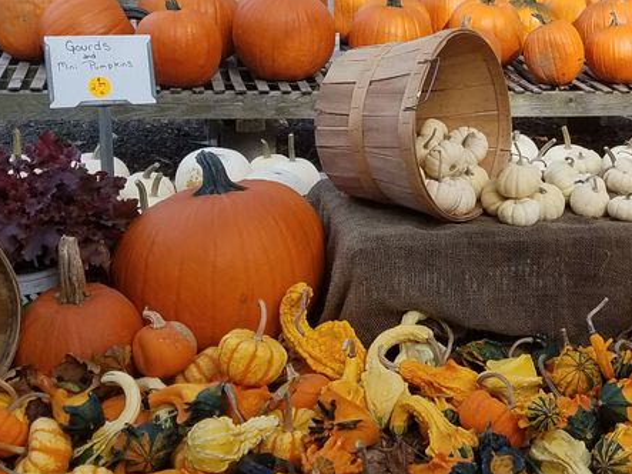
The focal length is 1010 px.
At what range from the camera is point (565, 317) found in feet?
8.91

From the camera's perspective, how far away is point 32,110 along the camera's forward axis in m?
4.37

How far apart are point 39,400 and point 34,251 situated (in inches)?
16.6

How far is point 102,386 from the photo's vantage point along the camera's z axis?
239 cm

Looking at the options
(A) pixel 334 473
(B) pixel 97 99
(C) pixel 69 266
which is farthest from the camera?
(B) pixel 97 99

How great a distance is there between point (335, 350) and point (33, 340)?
70 centimetres

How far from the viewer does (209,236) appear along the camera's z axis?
8.70 ft

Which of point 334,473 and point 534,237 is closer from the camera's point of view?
point 334,473

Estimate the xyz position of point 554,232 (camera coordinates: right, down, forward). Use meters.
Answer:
(0.64, -0.01, 2.65)

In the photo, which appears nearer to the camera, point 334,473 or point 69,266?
point 334,473

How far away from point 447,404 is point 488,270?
46 cm

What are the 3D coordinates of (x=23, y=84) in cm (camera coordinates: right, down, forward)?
(-121, -65, 445)

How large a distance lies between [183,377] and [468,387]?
0.67 m

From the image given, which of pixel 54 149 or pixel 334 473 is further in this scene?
pixel 54 149

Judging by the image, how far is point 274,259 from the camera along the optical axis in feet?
8.74

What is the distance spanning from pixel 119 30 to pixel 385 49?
6.18 feet

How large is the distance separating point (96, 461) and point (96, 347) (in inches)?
15.3

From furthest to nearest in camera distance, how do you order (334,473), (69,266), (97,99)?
(97,99) > (69,266) > (334,473)

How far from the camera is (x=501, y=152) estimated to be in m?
2.93

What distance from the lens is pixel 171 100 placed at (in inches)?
174

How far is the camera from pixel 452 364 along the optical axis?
7.93 feet

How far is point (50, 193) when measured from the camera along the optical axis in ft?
8.73

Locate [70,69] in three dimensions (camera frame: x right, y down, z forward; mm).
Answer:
(-679, -475, 2959)
